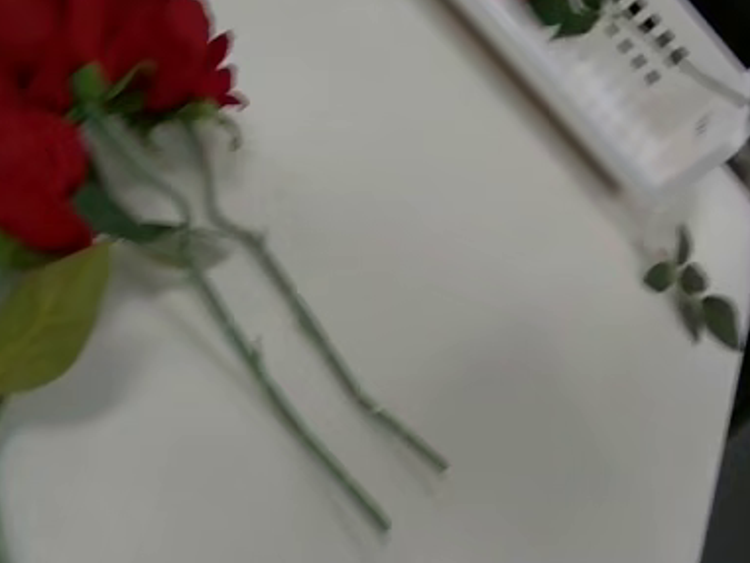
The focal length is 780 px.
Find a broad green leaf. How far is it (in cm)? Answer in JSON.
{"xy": [48, 321], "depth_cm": 29.1}
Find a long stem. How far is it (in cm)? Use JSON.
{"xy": [258, 247], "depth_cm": 43.7}
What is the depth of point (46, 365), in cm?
29.2
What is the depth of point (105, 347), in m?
0.349
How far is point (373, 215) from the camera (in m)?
0.518
